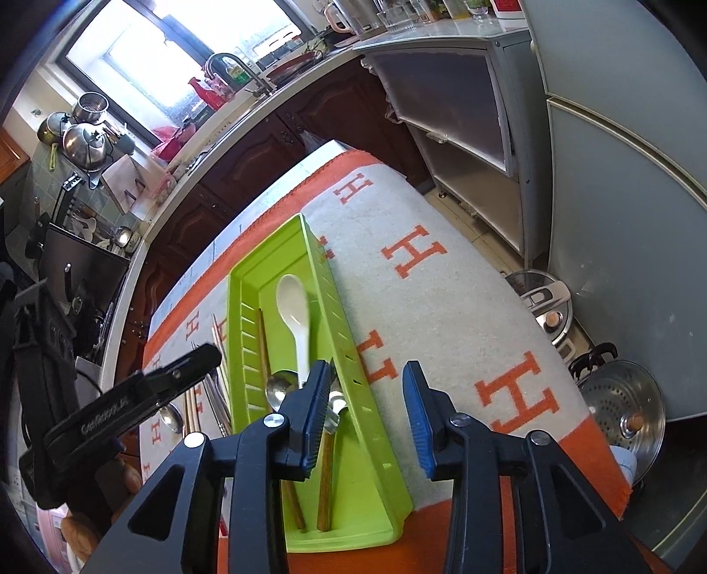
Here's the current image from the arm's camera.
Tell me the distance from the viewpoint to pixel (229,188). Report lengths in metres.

About 0.848 metres.

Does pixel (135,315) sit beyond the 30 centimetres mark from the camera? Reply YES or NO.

YES

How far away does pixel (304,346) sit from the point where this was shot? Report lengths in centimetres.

Roughly 23.4 centimetres.

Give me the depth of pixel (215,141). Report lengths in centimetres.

Roughly 102.2 centimetres from the viewpoint.

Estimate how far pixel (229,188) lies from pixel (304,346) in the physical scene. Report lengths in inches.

Straight line: 35.2 inches.

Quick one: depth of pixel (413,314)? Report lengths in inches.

8.3 inches.

